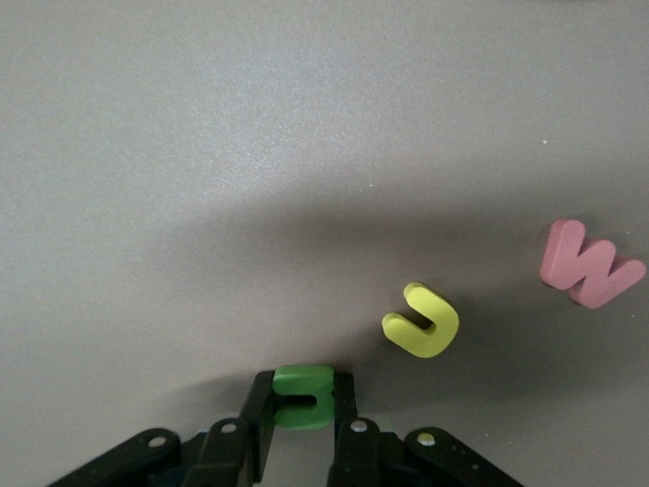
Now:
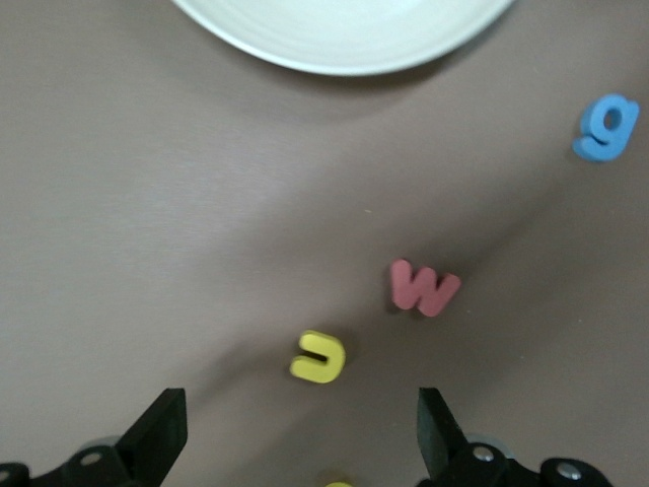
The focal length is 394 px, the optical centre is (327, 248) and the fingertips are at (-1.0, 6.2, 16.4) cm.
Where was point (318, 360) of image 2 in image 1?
[418, 326]
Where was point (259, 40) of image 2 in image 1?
out of view
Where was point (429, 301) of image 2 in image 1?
[594, 287]
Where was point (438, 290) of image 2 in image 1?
[611, 276]
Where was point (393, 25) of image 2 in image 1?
out of view
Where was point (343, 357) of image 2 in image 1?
[455, 329]
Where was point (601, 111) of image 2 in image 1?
out of view
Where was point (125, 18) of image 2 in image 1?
out of view
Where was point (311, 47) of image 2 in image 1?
out of view
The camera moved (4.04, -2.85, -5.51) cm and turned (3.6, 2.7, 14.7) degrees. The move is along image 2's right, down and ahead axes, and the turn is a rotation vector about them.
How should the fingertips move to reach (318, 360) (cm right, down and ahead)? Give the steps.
Same point in image 1: (418, 326)
Lens distortion: small
With the camera's turn undone = (418, 326) rotated by (-3.6, -2.7, -14.7) degrees = (420, 327)
Disparity in x = 420 - 318 = 102 px
Pixels from centre = 420 - 327 = 93 px
Depth = (focal length · move right - pixels from centre · move ahead) / disparity = (394 · 4.04 - 93 · (-5.51)) / 102 = (1591.76 - (-512.43)) / 102 = 2104.19 / 102 = 20.6 cm
Right of the camera = (x - centre x) · depth / focal length = (318 - 327) · 20.6 / 394 = -0.5 cm
Down from the camera = (y - centre y) · depth / focal length = (360 - 248) · 20.6 / 394 = 5.9 cm
Offset = (right, down, depth) - fingertips = (-0.5, 5.9, 20.6) - (-1.0, 6.2, 16.4) = (0.5, -0.3, 4.2) cm
Would the fingertips close on that exact spot? no
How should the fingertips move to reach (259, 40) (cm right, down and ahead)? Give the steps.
Same point in image 1: out of view, so can't triangulate
Estimated depth ≈ 17.1 cm
Right of the camera = (x - centre x) · depth / focal length = (259 - 327) · 17.1 / 394 = -3.0 cm
Down from the camera = (y - centre y) · depth / focal length = (40 - 248) · 17.1 / 394 = -9.0 cm
Offset = (right, down, depth) - fingertips = (-3.0, -9.0, 17.1) - (-1.0, 6.2, 16.4) = (-2.0, -15.2, 0.7) cm
Would the fingertips close on that exact spot? no
